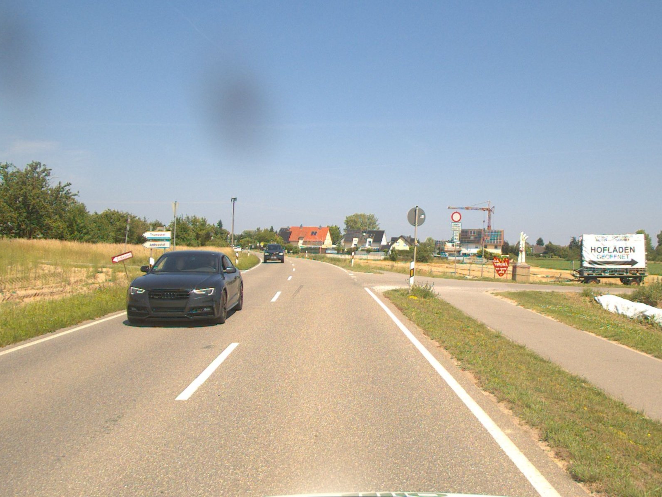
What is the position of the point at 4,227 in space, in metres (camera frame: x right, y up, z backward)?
(-29.95, 1.87, -62.67)

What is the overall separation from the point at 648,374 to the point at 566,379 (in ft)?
7.16

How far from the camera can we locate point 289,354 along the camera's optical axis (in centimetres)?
951

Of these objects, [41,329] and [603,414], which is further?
[41,329]

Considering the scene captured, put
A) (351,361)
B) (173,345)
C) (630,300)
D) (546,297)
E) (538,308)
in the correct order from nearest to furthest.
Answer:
(351,361), (173,345), (538,308), (630,300), (546,297)

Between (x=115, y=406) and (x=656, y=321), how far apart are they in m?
17.3

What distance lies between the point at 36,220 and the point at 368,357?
5993 cm

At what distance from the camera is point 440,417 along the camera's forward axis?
607 centimetres

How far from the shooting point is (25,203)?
2411 inches

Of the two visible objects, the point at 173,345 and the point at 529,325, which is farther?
the point at 529,325

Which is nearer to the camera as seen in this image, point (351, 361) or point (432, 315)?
point (351, 361)

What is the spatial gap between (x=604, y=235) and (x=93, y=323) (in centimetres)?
3303

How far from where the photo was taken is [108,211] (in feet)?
265

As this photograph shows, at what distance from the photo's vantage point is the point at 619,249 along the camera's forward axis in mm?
38498

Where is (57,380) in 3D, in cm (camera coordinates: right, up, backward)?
(-308, -142, -767)

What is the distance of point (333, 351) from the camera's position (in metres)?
9.80

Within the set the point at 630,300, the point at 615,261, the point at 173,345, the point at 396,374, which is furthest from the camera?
the point at 615,261

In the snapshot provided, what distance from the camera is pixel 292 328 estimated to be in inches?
493

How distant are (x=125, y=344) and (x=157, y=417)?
4.71 metres

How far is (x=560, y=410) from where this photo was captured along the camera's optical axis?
249 inches

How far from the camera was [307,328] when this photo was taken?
495 inches

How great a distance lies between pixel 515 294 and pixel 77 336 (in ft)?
58.8

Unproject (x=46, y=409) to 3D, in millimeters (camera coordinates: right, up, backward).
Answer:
(-2608, -1413, -6267)
